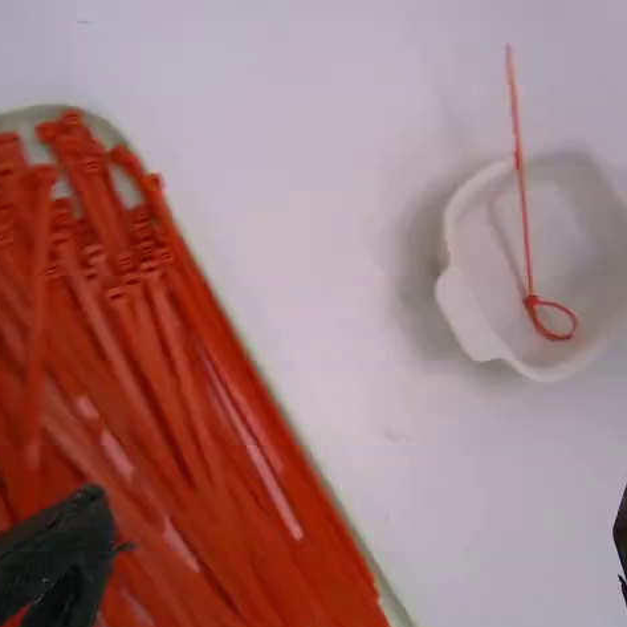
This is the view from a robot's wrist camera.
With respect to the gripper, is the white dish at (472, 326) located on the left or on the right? right
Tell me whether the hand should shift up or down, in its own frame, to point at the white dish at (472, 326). down
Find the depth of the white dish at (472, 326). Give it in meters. 0.307
